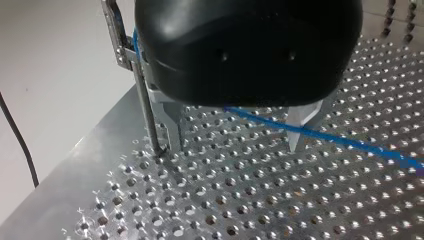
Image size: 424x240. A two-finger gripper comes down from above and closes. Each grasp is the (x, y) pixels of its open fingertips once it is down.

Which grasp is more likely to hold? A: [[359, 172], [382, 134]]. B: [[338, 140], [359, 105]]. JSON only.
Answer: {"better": "A", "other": "finger_hits_object"}

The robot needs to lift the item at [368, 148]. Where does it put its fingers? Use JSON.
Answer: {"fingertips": [[332, 134], [338, 159]]}

